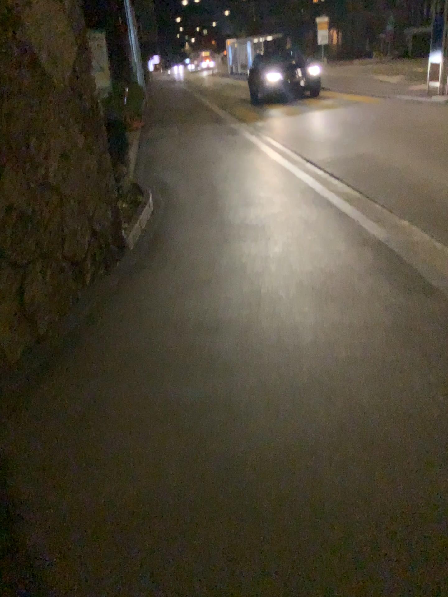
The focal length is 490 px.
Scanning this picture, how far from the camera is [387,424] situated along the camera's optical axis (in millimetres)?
2037

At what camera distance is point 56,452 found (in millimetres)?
2002

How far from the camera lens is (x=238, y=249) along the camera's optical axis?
3.99 meters

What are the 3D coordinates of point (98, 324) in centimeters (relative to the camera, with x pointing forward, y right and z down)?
(300, -76, 20)

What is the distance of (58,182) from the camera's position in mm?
3098

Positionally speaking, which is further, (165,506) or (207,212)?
(207,212)

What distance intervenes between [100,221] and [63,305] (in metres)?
0.87

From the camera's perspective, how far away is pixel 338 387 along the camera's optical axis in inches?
89.8

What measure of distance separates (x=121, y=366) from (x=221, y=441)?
0.79 meters

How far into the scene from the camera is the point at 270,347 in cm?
263

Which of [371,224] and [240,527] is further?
[371,224]

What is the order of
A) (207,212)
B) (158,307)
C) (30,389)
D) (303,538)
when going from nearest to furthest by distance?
(303,538) → (30,389) → (158,307) → (207,212)

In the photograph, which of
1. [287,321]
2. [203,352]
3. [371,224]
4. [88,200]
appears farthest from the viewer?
[371,224]

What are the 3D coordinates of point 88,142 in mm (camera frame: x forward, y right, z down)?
(3537, -963, -1074)

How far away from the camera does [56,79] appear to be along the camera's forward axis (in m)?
3.05

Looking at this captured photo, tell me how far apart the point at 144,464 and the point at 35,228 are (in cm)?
160

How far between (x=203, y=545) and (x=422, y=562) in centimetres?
67

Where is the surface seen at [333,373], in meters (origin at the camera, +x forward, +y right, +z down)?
(2.38, 0.54, 0.39)

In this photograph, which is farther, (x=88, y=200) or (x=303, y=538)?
(x=88, y=200)

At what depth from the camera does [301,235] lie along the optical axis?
422 centimetres

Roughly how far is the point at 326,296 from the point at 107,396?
153 centimetres

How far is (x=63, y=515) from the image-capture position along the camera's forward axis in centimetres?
172

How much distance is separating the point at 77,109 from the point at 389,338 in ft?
8.25
